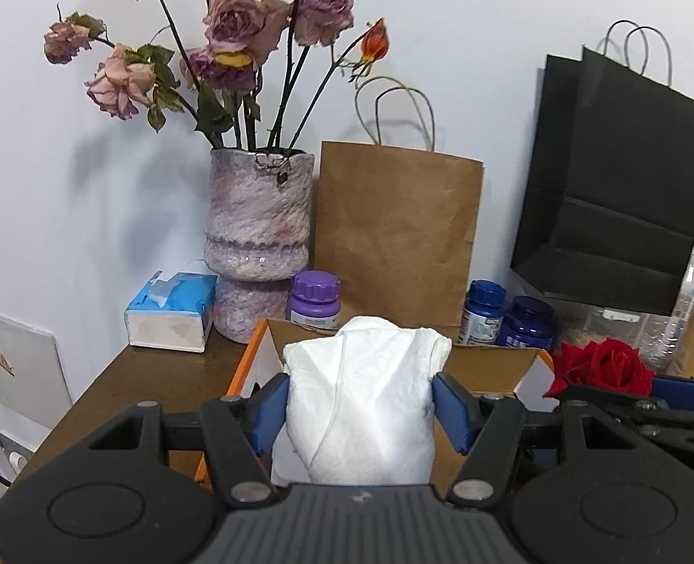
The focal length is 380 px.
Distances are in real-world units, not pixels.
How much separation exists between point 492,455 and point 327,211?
42.4cm

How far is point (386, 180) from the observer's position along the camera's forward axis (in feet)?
1.441

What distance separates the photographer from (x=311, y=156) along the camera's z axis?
42.2 cm

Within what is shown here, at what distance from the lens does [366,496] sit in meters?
0.060

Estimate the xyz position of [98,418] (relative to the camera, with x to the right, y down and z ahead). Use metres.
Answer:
(-0.246, 0.132, 0.299)

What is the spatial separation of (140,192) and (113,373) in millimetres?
297

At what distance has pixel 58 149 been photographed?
500 millimetres

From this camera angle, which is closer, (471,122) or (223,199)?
(223,199)

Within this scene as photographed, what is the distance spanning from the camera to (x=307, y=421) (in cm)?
12.7

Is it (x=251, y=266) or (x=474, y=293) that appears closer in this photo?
(x=251, y=266)

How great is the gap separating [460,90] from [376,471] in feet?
1.601

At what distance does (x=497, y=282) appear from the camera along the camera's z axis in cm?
54.7

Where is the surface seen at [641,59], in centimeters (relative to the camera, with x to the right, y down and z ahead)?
(46.6, -36.3, 39.1)

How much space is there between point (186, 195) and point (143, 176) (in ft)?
0.281

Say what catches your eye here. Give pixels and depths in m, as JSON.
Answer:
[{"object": "brown paper bag", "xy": [396, 232], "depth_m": 0.453}, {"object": "open cardboard box", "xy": [494, 360], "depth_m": 0.413}, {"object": "tissue box", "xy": [172, 312], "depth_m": 0.414}, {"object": "black paper bag", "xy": [615, 176], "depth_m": 0.375}]

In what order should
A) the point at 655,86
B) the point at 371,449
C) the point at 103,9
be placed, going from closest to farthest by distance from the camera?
1. the point at 371,449
2. the point at 655,86
3. the point at 103,9

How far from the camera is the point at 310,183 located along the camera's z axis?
437 mm

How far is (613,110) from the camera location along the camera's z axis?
35.1 centimetres
